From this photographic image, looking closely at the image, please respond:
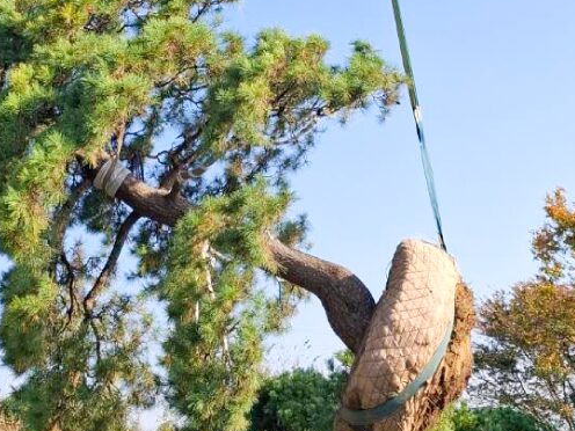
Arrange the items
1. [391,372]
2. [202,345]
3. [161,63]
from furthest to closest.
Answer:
[161,63]
[202,345]
[391,372]

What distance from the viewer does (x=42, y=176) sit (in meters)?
6.93

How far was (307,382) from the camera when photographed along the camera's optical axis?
12.9 meters

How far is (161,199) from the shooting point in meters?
8.05

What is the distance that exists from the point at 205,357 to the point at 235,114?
2116 millimetres

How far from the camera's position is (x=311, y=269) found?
7070 millimetres

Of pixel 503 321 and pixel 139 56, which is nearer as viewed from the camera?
pixel 139 56

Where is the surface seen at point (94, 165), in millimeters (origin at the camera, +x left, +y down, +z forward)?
(1680, -436, 7703)

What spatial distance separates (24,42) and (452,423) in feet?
30.9

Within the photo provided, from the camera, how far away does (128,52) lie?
779cm

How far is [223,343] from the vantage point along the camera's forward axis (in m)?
6.74

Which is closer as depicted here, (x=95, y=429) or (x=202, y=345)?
(x=202, y=345)

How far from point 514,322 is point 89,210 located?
19.2 metres

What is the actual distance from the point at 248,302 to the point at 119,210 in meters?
2.66

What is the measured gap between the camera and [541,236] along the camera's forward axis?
24581 millimetres

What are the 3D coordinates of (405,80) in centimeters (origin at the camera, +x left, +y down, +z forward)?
(-105, -120, 800)

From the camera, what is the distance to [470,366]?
6.38m

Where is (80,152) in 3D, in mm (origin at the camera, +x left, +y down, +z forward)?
(1706, -518, 7301)

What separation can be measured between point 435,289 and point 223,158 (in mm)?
2895

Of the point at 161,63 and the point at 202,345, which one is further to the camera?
the point at 161,63

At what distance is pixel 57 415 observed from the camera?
7.90 meters

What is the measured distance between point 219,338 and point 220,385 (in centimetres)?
35

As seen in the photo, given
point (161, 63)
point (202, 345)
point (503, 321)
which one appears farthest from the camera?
point (503, 321)
